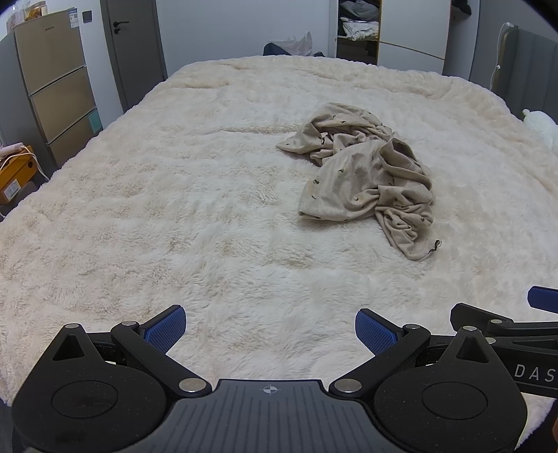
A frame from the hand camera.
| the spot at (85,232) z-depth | 0.38 meters |
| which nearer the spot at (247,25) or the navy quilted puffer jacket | Navy quilted puffer jacket not found |
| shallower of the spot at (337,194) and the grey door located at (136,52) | The spot at (337,194) |
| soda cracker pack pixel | Not in frame |
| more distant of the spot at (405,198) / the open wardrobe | The open wardrobe |
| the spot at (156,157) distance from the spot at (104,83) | 1.61 meters |
